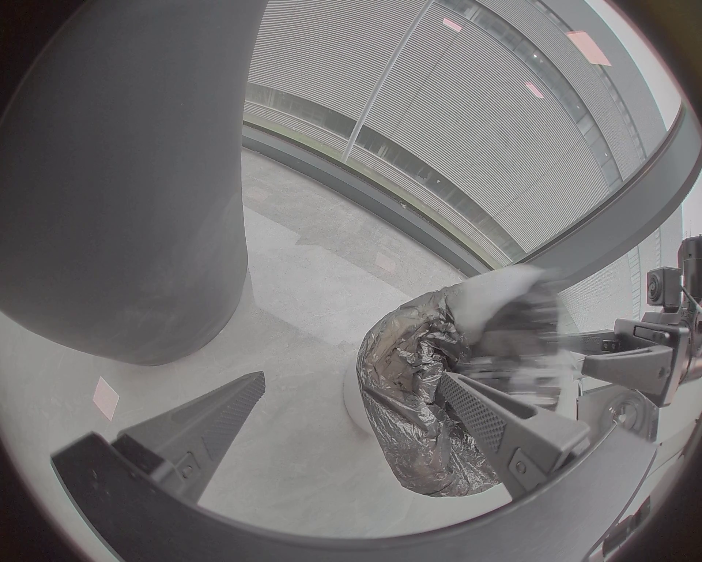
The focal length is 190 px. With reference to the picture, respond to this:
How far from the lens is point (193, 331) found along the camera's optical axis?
0.184 metres

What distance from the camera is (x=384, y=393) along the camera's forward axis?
0.129 m

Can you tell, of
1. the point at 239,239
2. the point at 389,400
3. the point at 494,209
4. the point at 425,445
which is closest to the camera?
the point at 425,445

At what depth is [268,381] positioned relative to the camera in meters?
0.289

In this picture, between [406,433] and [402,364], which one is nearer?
[406,433]

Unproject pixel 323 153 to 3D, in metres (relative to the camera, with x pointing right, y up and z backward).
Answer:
(-0.092, 0.428, -0.553)

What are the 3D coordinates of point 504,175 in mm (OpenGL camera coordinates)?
(443, 310, -414)

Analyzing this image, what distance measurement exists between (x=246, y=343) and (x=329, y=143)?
607 millimetres

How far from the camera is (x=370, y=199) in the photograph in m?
0.560

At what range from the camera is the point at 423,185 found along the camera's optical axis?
21.34 inches

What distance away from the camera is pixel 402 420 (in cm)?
11.0

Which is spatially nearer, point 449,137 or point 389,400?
point 389,400

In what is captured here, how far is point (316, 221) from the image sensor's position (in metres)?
0.484

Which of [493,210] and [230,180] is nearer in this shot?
[230,180]

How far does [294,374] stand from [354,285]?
231mm

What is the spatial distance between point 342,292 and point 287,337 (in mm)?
151

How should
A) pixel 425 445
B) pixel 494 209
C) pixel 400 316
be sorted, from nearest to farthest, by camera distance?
pixel 425 445 < pixel 400 316 < pixel 494 209

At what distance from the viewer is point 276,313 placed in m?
0.344

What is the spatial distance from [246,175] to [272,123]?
0.238 metres

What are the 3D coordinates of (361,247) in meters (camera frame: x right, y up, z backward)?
(0.027, 0.093, -0.504)

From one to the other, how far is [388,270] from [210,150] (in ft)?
1.516

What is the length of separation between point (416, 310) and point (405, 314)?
0.035 ft

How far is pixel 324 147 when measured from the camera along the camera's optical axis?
539 mm
